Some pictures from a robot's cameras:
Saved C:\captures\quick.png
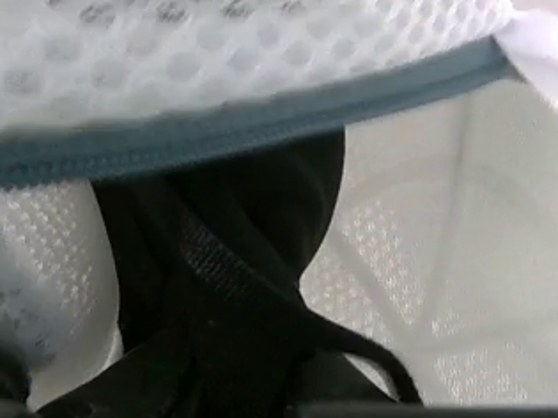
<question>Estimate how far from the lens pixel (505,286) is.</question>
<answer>roughly 10.2 inches</answer>
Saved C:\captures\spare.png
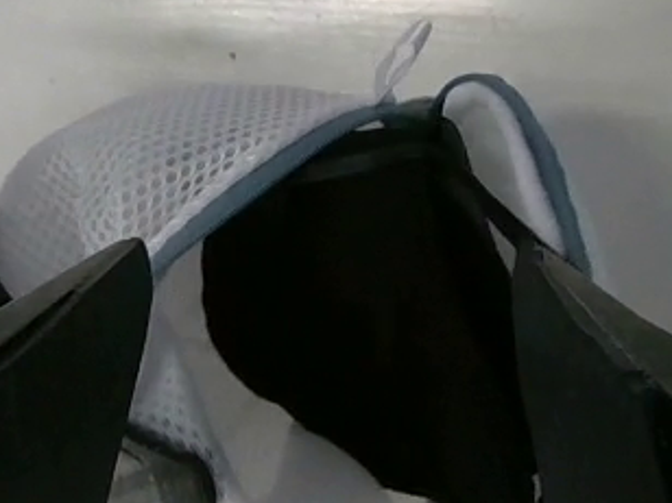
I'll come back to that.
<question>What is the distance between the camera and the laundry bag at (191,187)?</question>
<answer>roughly 8.5 inches</answer>
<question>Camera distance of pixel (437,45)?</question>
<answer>roughly 12.7 inches</answer>
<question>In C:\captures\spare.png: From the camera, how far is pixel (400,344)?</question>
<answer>roughly 8.9 inches</answer>
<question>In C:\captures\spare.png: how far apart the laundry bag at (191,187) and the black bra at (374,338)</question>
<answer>roughly 2.4 inches</answer>
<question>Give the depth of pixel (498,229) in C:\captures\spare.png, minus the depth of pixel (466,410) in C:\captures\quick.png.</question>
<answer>7.2 inches</answer>
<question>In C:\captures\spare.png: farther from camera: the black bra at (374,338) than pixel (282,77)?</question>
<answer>no</answer>
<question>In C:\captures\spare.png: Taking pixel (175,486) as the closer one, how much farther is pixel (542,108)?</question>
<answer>roughly 3.9 inches</answer>
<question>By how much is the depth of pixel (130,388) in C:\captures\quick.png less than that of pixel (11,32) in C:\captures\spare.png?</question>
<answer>11.7 inches</answer>
